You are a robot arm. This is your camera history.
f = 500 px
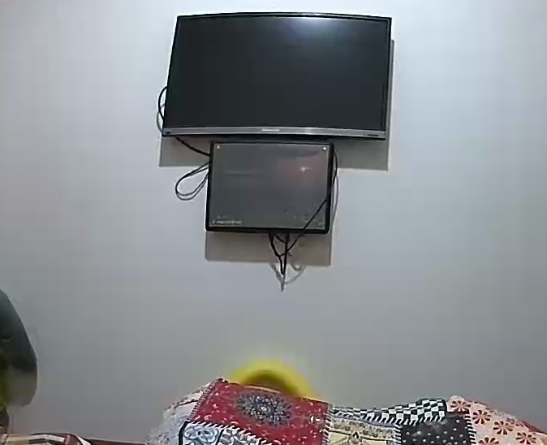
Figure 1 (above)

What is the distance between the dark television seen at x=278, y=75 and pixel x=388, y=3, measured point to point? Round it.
The distance is about 0.5 metres.
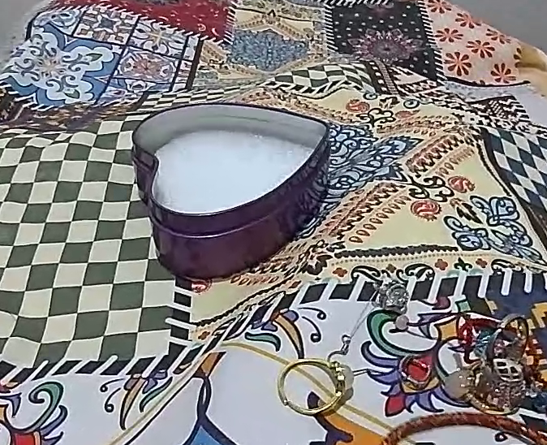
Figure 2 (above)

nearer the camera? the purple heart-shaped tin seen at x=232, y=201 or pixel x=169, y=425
The nearer one is pixel x=169, y=425.
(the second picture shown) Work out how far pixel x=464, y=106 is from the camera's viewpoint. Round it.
I'd say 0.4 metres.
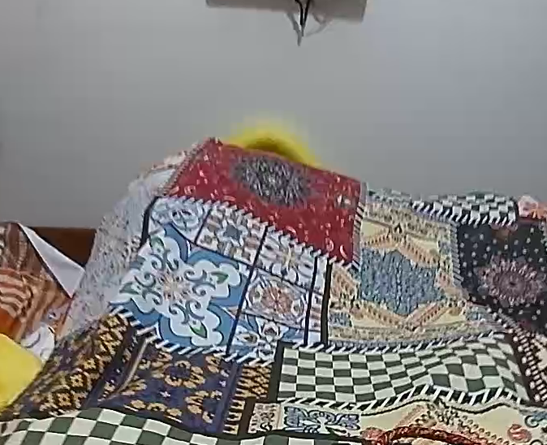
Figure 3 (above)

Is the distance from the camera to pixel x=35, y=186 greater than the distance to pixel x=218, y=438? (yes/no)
Yes
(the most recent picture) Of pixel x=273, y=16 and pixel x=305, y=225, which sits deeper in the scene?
pixel x=273, y=16
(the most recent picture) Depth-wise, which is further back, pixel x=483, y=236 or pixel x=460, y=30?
Pixel x=460, y=30 is further away.
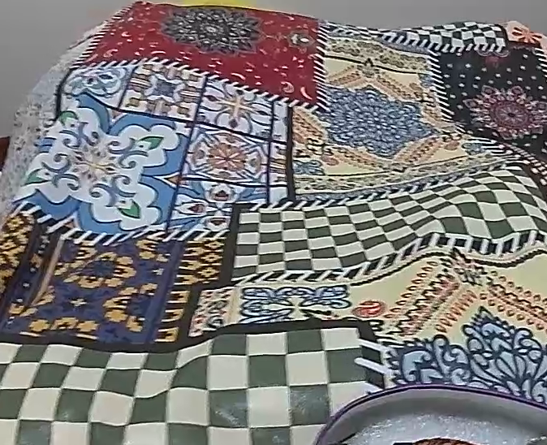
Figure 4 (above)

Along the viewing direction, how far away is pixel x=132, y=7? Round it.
About 0.6 metres.
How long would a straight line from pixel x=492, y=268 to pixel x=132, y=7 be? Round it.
The distance is about 0.6 metres.
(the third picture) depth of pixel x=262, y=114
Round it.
1.4 metres.
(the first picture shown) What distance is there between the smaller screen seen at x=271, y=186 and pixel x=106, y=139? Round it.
It's about 0.6 metres.
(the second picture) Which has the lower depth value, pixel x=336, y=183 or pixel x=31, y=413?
The closer one is pixel x=31, y=413.
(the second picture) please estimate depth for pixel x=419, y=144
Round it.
It's 0.3 metres away.
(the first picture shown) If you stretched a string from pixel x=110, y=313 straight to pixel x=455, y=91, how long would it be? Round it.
Around 1.4 metres.
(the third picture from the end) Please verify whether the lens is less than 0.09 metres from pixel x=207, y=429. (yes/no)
No
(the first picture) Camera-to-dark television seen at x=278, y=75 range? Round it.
About 1.6 metres from the camera.
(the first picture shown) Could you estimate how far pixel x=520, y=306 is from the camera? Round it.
1.6 metres from the camera.
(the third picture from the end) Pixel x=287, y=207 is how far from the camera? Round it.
I'd estimate 0.2 metres.
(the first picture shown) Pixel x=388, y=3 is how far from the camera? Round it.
It's roughly 1.7 metres from the lens.
